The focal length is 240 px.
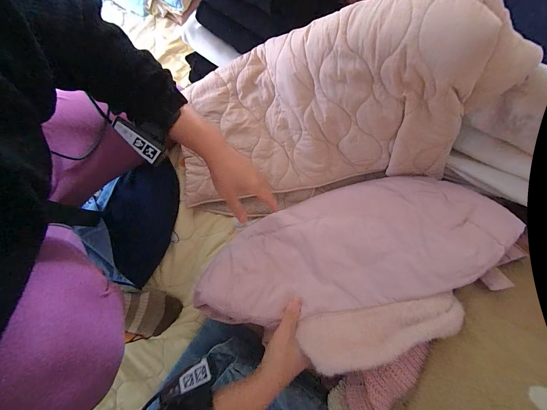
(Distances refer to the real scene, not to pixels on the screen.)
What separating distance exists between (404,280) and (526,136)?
29.3cm

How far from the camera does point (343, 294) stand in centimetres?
37.1

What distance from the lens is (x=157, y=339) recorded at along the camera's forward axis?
0.52 meters

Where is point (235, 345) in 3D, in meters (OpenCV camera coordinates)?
(-0.074, 0.275, 0.476)

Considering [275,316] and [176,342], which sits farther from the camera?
[176,342]

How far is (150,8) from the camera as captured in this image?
68.1cm

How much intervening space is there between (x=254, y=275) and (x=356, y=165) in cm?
30.4

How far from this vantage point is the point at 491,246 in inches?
12.79

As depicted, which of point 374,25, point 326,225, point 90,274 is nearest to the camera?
point 90,274

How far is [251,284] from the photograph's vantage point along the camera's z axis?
0.37m

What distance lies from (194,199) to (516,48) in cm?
57.3

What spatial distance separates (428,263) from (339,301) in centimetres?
13.8

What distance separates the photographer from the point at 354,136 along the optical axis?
1.477ft

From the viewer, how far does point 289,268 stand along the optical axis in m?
0.41

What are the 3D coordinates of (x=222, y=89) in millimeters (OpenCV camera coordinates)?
(-100, -225, 471)

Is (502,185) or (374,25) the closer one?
(374,25)

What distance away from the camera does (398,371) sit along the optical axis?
1.082 ft

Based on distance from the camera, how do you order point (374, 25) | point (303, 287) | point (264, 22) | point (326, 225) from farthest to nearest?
point (264, 22) → point (326, 225) → point (303, 287) → point (374, 25)

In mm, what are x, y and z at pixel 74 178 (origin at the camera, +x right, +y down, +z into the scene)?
(-335, -45, 408)

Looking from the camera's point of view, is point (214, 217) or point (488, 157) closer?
point (488, 157)

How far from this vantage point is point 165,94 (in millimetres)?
309

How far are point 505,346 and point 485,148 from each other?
11.96 inches

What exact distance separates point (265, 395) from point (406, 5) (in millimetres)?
500
